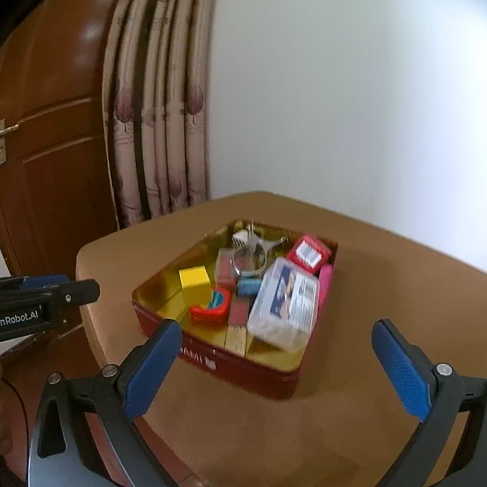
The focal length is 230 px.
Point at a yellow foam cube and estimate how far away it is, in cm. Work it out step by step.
Position in the image: (196, 284)
Endpoints: (192, 267), (199, 305)
Span in the image = √((199 - 192)² + (305 - 267)²) = 39 px
Actual span ≈ 4.5 cm
Distance = focal length · actual span / span in the image = 230 · 4.5 / 39 = 26.5 cm
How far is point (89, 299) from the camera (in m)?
0.130
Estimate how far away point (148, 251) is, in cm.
40.2
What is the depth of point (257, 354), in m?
0.238
